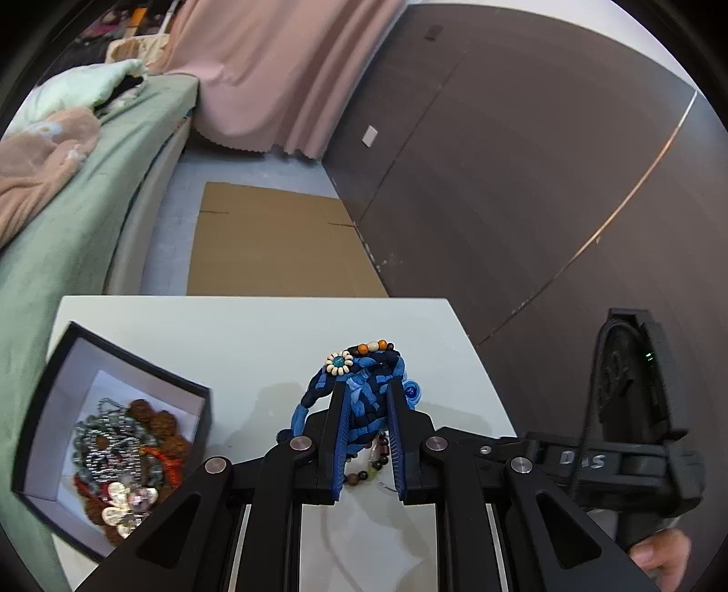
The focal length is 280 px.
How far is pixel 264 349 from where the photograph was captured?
211 millimetres

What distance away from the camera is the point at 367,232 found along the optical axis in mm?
1122

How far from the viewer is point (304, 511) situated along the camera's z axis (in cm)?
15.0

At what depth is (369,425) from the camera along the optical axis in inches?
4.61

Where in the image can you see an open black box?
(58,377)

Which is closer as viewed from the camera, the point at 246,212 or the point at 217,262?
the point at 217,262

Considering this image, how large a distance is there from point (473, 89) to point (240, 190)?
983 millimetres

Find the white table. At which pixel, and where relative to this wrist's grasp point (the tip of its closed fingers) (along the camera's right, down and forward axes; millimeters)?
(227, 345), offset (-107, -12, 68)

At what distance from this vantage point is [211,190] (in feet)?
3.129

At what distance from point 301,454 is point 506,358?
26.37 inches

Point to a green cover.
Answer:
[68,218]

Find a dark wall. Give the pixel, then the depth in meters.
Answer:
(523, 159), 0.543 meters

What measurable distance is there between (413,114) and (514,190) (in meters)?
0.556

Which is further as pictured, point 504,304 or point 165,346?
point 504,304

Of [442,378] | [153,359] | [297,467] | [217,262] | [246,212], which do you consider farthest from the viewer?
[246,212]

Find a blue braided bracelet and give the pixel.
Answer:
(359, 368)

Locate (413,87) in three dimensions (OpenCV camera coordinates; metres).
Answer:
(0.190, -0.917, 0.830)

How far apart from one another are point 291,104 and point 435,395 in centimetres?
144.9

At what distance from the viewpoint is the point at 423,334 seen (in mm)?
300

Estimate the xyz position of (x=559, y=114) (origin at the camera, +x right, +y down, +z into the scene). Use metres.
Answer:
(0.474, -0.494, 0.424)

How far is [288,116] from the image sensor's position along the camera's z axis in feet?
3.668

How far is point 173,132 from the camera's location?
0.641 m
